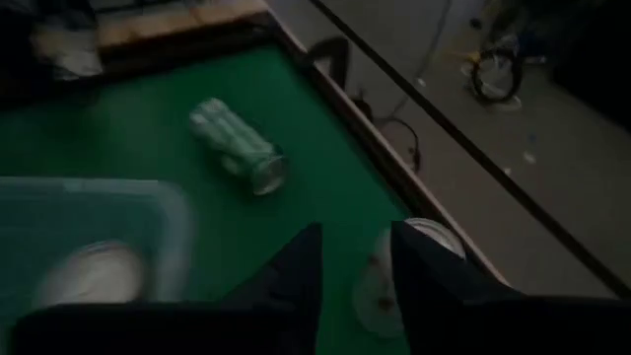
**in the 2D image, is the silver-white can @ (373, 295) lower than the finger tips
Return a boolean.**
true

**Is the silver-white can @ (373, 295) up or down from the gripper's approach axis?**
down

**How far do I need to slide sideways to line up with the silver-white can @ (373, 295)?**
3.3 cm to the right

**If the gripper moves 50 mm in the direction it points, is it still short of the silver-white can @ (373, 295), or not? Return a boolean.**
true

